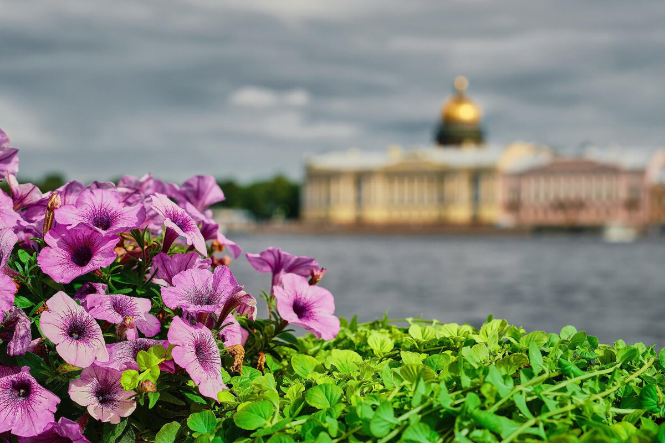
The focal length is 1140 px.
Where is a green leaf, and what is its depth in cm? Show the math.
Location: (254, 415)
Endpoints: (234, 422), (272, 408)
Apparent size = √((272 - 234)² + (422 - 408)²) = 40 px
Real size ≈ 3.2 cm
Distance = focal length × real size / apparent size = 1140 × 3.2 / 40 = 91.2 cm
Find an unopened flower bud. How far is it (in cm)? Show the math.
Location: (51, 210)
Endpoints: (44, 234), (56, 192)
Apparent size = √((56 - 44)² + (234 - 192)²) = 44 px
Real size ≈ 3.4 cm
Distance = focal length × real size / apparent size = 1140 × 3.4 / 44 = 88.1 cm
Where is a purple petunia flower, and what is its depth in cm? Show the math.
Location: (209, 293)
Endpoints: (162, 287), (255, 299)
Apparent size = √((255 - 162)² + (299 - 287)²) = 94 px
Real size ≈ 7.3 cm
Distance = focal length × real size / apparent size = 1140 × 7.3 / 94 = 88.5 cm
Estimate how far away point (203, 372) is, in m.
0.885
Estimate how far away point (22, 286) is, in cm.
89.0
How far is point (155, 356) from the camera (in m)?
0.885
